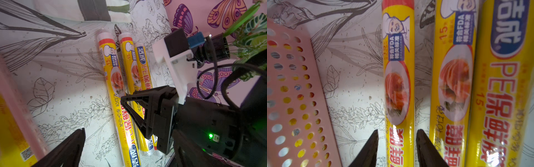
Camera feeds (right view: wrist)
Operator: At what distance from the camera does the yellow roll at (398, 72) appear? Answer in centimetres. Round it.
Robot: approximately 10 centimetres
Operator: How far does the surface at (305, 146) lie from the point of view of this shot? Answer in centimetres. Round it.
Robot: approximately 14 centimetres
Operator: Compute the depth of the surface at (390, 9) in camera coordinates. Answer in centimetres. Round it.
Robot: approximately 10 centimetres
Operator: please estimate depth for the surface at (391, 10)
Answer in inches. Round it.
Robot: approximately 4 inches
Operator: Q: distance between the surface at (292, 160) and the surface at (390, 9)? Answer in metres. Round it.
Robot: approximately 0.21 metres
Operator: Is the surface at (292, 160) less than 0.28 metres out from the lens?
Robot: yes
